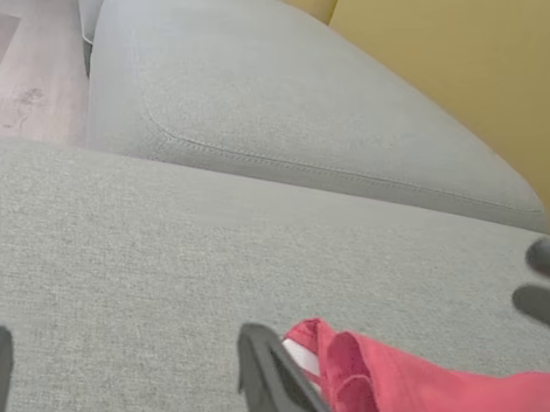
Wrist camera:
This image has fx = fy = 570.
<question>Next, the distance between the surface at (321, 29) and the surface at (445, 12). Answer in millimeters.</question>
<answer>248 mm.</answer>
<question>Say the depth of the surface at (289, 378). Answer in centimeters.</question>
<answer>9.3 cm.</answer>
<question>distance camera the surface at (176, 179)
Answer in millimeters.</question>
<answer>425 mm.</answer>
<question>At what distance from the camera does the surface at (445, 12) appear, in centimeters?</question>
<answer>125.1 cm.</answer>
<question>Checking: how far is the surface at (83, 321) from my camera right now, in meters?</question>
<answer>0.244 m.</answer>
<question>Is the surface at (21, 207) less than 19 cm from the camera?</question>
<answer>Nope.</answer>
